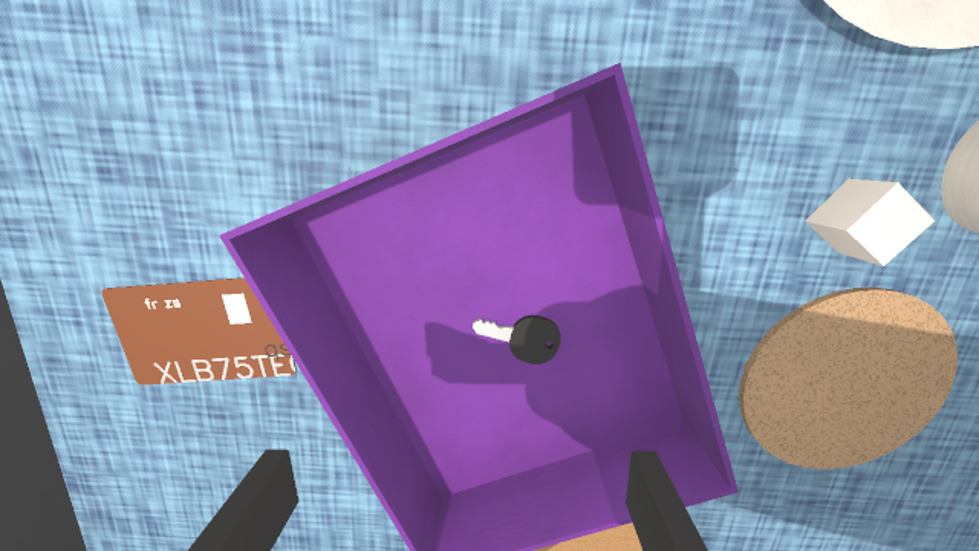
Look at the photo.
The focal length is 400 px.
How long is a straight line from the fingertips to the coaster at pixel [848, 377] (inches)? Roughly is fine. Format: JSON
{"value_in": 8}

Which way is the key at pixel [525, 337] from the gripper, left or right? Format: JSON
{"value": "right"}

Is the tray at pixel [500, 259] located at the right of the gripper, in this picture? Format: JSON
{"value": true}

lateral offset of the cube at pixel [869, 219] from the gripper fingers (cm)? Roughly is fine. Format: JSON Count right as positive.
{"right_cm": 15}

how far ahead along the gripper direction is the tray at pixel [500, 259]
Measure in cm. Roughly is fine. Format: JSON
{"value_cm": 10}

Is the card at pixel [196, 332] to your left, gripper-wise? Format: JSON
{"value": true}

